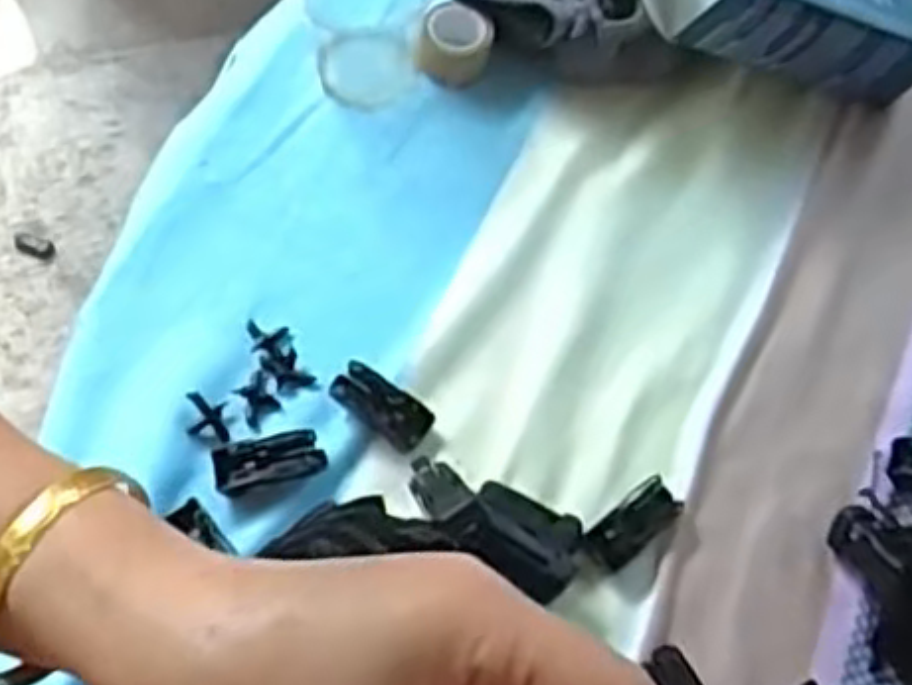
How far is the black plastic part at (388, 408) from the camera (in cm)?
54.8
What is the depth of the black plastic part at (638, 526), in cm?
52.9
